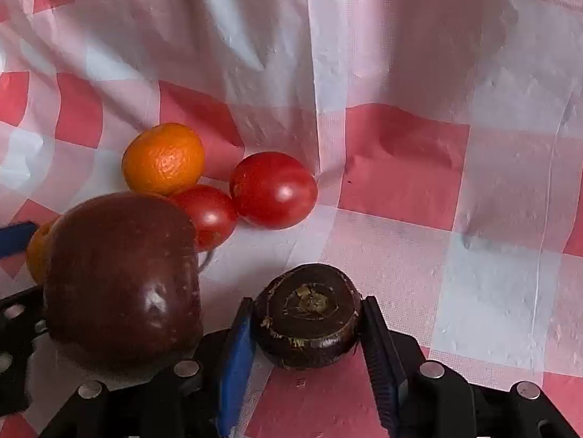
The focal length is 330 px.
1. Would a leftward swipe starting at the dark brown round fruit near column 309, row 315, as seen by the camera, head toward the apple near column 123, row 283?
Yes.
2. If the wrist camera were aimed at the apple near column 123, row 283, which way should it pan to aim at the dark brown round fruit near column 309, row 315, right or left?
Right.
